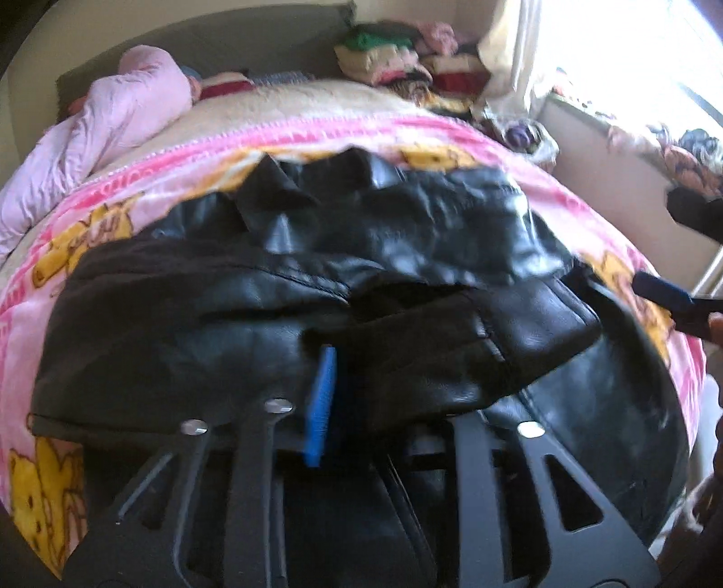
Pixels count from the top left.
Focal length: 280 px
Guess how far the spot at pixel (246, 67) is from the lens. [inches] About 43.2 in.
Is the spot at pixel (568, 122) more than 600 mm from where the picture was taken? Yep.
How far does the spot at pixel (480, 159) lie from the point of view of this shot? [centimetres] About 43.1 cm.
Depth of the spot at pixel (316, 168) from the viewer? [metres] About 0.302 m.
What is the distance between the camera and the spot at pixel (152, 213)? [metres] About 0.262 m.
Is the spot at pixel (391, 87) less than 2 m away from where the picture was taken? Yep.
